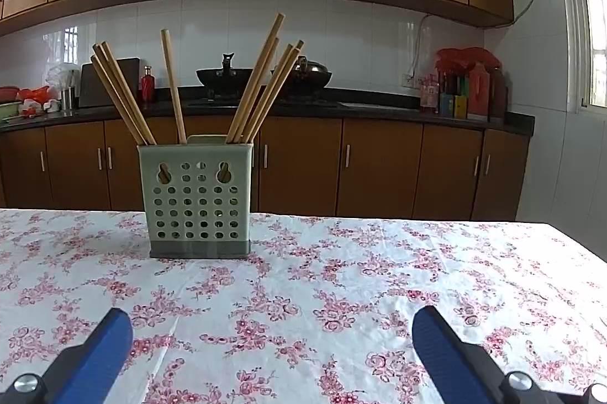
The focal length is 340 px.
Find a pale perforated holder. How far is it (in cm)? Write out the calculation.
Position in the image: (196, 185)
Edge pixels: (143, 196), (249, 196)
Span in pixels = 249 − 143 = 106 px
True span ≈ 12.7 cm
Depth = focal length × true span / span in pixels = 340 × 12.7 / 106 = 40.7 cm
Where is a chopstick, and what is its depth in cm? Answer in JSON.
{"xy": [251, 92], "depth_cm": 32.1}
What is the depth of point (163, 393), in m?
0.21
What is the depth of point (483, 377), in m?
0.07
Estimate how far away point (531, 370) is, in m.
0.22
